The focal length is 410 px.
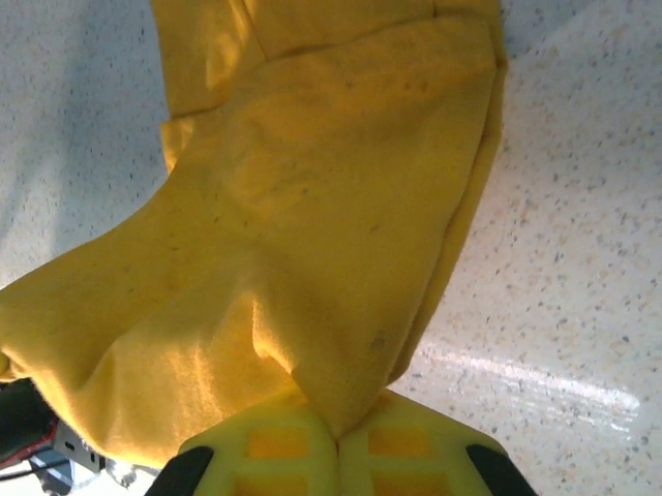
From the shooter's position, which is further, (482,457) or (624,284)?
(624,284)

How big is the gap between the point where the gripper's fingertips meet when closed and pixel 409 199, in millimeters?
93

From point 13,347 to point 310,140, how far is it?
16.1 cm

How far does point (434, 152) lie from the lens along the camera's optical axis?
17.8 cm

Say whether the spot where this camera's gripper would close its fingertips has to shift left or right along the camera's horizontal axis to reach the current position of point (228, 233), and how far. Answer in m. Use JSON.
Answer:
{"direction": "left", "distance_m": 0.061}

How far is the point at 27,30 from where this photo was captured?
1.147 ft

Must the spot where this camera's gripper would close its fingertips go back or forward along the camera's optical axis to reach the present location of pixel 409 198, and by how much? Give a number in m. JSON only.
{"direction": "forward", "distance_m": 0.070}

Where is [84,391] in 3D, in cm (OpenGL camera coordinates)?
(-8.3, -4.7, -13.4)

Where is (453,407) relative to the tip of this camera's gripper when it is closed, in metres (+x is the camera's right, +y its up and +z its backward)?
(0.066, -0.052, -0.131)

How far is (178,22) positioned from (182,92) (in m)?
0.04

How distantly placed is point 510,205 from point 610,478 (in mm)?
141

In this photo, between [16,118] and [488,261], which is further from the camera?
[16,118]

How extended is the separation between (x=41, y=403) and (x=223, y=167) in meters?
0.32

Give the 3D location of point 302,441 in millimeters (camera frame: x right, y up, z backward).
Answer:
(-5, -33, -71)

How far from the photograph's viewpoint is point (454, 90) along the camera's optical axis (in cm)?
18.9

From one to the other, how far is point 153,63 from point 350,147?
180 mm

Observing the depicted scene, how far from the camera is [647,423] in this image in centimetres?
18.4

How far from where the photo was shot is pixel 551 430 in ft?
0.66

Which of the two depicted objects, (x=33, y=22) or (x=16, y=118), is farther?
(x=16, y=118)

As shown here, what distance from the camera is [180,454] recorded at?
0.198ft

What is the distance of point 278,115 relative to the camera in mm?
223

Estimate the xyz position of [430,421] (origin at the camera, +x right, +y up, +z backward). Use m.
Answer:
(0.017, -0.030, -0.071)

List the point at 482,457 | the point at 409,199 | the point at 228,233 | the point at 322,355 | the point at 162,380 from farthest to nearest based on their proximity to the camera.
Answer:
the point at 228,233, the point at 409,199, the point at 162,380, the point at 322,355, the point at 482,457

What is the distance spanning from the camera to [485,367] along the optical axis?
0.21 m

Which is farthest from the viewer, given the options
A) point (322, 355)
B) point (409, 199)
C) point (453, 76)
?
point (453, 76)

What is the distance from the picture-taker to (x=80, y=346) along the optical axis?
148 mm
